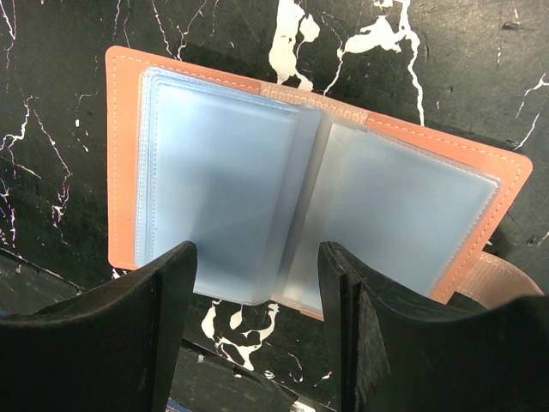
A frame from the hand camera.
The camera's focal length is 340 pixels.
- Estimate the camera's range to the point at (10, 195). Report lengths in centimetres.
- The point at (10, 195) lies at roughly 20.5 cm from the camera.
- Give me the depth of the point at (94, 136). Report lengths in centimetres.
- The camera is separated from the point at (94, 136) by 16.9 cm.
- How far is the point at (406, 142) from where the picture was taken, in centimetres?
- The point at (406, 142) lies at roughly 11.7 cm from the camera.
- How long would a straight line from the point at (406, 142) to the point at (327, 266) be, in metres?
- The distance from the point at (406, 142) to the point at (327, 266) is 0.053 m.
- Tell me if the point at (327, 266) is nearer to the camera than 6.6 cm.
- No
